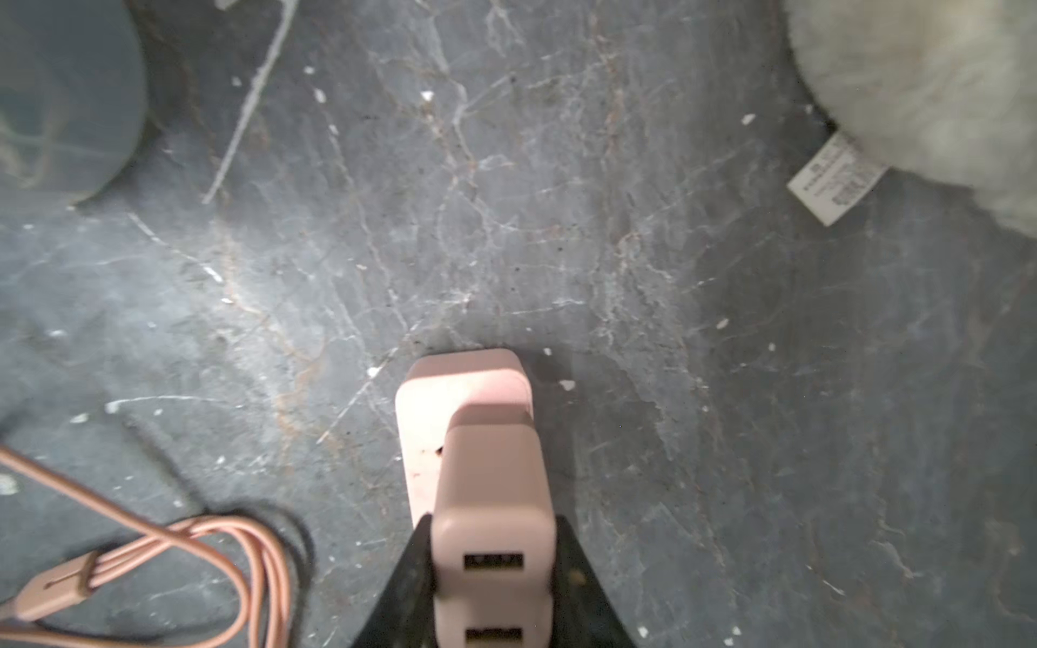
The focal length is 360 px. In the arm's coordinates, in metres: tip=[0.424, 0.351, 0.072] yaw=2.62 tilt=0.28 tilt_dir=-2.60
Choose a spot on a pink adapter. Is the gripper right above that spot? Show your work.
Pink adapter: at (493, 494)
Spot straight below the gripper: (501, 531)
Offset right in the picture ~ -0.004 m
Offset up in the picture ~ 0.022 m
Picture right, in the arm's axes = (cos(yaw), sin(yaw)) = (cos(2.62), sin(2.62)) = (-0.867, 0.498)
Picture up, in the arm's axes = (-sin(yaw), cos(yaw)) = (-0.498, -0.867)
Move = offset right * picture right + offset up * picture up = -0.004 * (-0.867, 0.498) + 0.022 * (-0.498, -0.867) = (-0.007, -0.021) m
New position = tip + move = (0.424, 0.351) + (-0.007, -0.021) = (0.417, 0.330) m
Distance to move = sqrt((-0.007)**2 + (-0.021)**2) = 0.022 m
Lined up (within 0.02 m)? 0.022 >= 0.02, so no
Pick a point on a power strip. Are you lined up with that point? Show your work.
Power strip: at (465, 382)
Spot straight below the gripper: (501, 531)
Offset right in the picture ~ -0.008 m
Offset up in the picture ~ 0.029 m
Picture right, in the arm's axes = (cos(yaw), sin(yaw)) = (cos(2.62), sin(2.62)) = (-0.867, 0.498)
Picture up, in the arm's axes = (-sin(yaw), cos(yaw)) = (-0.498, -0.867)
Move = offset right * picture right + offset up * picture up = -0.008 * (-0.867, 0.498) + 0.029 * (-0.498, -0.867) = (-0.008, -0.029) m
New position = tip + move = (0.424, 0.351) + (-0.008, -0.029) = (0.416, 0.322) m
Distance to move = sqrt((-0.008)**2 + (-0.029)**2) = 0.030 m
Lined up (within 0.02 m)? 0.030 >= 0.02, so no
